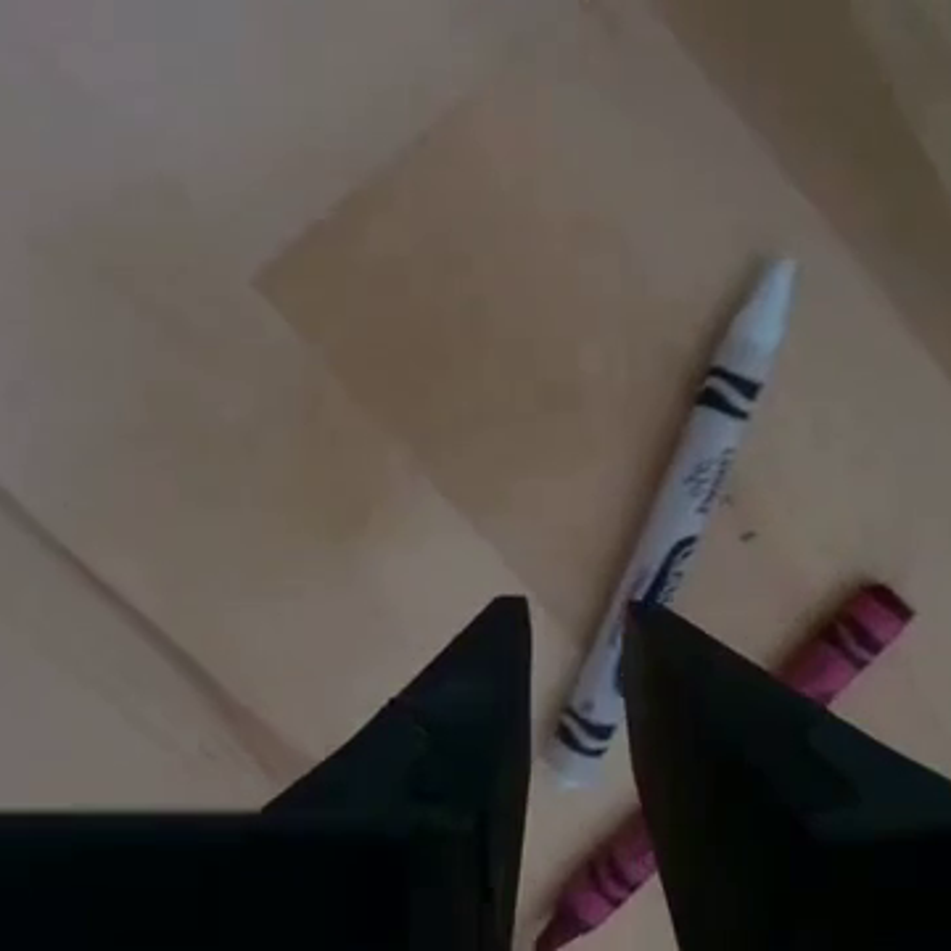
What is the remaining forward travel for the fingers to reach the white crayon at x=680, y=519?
0.031 meters.

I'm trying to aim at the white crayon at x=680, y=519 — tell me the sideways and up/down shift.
Right: 0.018 meters / up: 0.002 meters.

